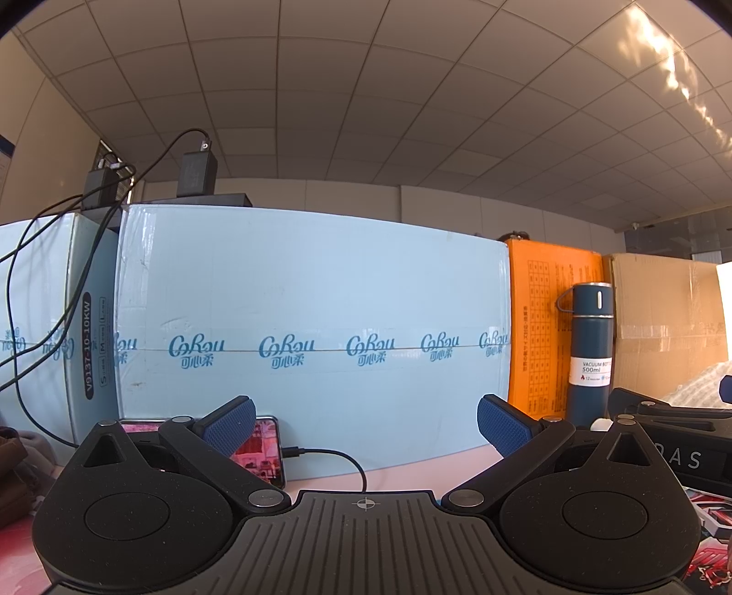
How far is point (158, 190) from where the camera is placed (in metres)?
3.590

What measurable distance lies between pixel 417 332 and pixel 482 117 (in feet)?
9.529

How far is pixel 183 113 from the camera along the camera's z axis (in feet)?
7.493

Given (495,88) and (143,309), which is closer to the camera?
(143,309)

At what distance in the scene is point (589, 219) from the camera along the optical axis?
4588 mm

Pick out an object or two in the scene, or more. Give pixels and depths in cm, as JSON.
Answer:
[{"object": "light blue box", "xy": [311, 321], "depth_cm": 32.9}, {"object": "phone", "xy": [263, 451], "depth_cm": 29.1}]

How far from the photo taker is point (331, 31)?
1.567 m

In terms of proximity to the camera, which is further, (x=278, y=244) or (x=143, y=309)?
(x=278, y=244)

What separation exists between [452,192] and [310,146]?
6.822ft

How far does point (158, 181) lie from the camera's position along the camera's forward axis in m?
3.575

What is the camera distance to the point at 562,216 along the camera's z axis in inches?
182.21

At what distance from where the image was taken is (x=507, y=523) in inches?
2.01

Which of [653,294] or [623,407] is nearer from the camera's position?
[623,407]

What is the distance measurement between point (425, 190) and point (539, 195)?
1609 millimetres

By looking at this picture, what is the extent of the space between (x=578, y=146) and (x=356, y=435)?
362.5 centimetres

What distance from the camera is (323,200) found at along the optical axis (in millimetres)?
4058

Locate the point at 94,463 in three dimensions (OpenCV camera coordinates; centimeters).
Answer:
(-7.3, 4.0, 6.3)

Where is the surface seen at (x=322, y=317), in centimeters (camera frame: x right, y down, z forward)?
(-4.4, 0.3, 33.4)
